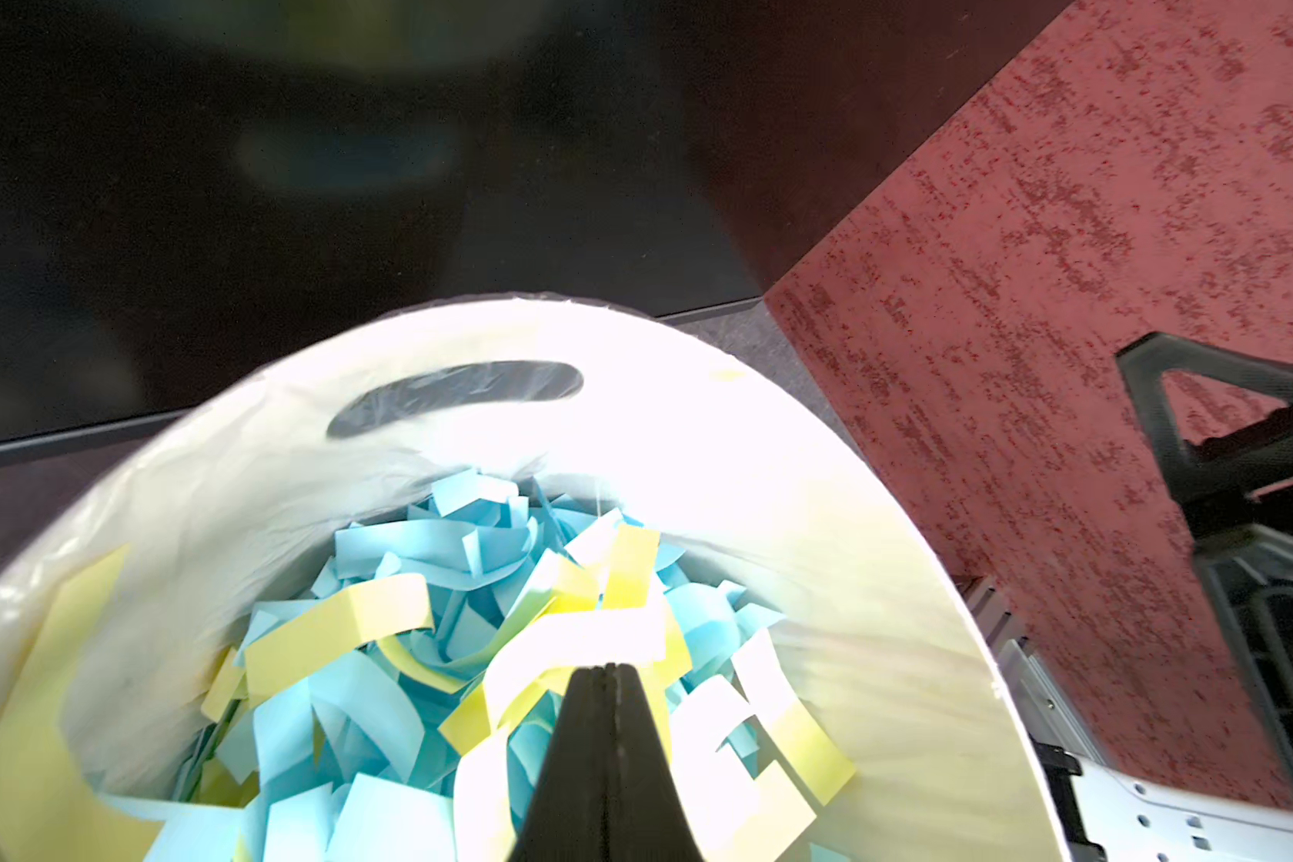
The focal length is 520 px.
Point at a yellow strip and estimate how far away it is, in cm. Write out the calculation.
Location: (228, 683)
Opposite edges: (212, 721), (238, 665)
Span in pixels = √((238 - 212)² + (721 - 665)²) = 62 px
True span ≈ 2.1 cm
Distance = focal length × true span / span in pixels = 520 × 2.1 / 62 = 17.6 cm
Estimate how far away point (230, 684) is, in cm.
18.1
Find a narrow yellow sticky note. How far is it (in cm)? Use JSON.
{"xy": [372, 609], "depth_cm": 18.7}
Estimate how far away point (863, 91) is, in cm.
23.7
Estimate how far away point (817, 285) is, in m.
0.74
